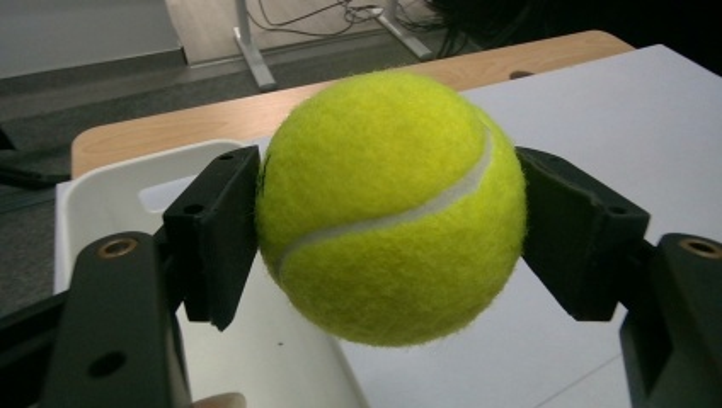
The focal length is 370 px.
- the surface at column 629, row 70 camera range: 20in
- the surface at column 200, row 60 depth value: 66in
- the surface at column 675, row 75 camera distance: 20in
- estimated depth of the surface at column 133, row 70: 61in
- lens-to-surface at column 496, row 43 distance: 66in
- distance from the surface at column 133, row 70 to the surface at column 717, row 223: 73in
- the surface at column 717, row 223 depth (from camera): 13in
